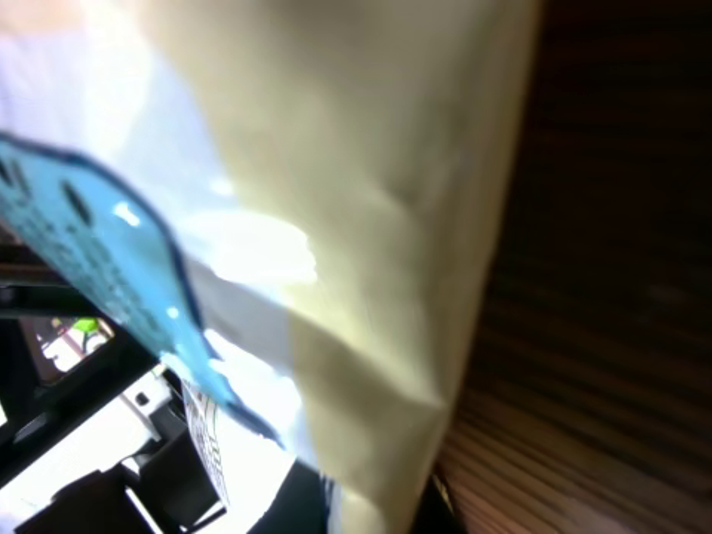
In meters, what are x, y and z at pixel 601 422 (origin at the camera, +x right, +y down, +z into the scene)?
(0.028, 0.018, 0.055)

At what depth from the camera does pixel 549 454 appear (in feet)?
0.22

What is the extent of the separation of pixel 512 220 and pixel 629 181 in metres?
0.01

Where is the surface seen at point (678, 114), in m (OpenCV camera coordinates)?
(0.021, -0.010, 0.031)

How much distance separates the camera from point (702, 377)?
0.04m

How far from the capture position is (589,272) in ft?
0.14

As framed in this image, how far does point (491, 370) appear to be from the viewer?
65 millimetres

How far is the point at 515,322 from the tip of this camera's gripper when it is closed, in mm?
51

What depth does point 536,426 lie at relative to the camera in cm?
6.6

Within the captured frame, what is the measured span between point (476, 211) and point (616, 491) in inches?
1.68

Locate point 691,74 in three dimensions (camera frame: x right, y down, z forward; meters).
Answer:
(0.021, -0.012, 0.029)

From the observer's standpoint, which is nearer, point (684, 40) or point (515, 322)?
point (684, 40)

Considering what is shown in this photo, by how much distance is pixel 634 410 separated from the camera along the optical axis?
0.164ft

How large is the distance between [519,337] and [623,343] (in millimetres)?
13

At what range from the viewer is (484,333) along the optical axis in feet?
0.20

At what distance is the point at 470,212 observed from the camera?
47 millimetres

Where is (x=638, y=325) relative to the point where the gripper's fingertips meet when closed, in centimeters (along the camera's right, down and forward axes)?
(2.5, -2.9, -5.2)

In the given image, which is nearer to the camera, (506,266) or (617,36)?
(617,36)

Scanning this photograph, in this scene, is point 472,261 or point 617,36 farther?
point 472,261

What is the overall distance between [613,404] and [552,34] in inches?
1.54

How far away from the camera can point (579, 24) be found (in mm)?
32
